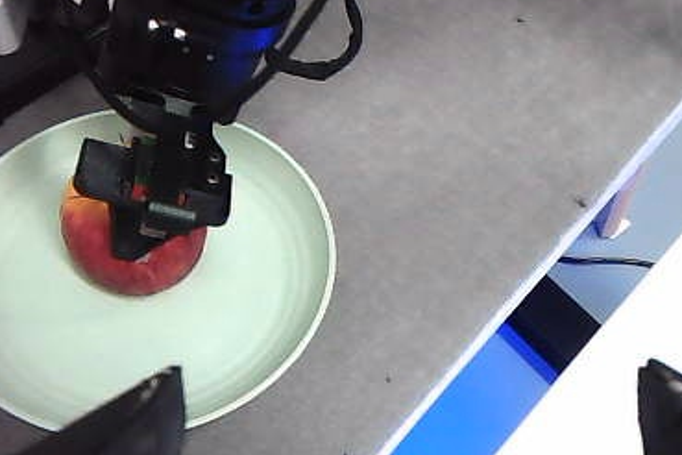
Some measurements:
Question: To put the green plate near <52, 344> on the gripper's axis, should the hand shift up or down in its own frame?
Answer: down

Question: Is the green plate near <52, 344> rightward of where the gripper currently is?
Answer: no

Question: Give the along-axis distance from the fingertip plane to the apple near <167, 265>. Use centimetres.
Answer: approximately 26.5 centimetres

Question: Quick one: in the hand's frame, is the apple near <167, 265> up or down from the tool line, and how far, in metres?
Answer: 0.093 metres down

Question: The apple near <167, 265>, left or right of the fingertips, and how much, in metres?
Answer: 0.121 metres left

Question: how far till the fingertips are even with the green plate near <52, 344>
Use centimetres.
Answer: approximately 26.7 centimetres

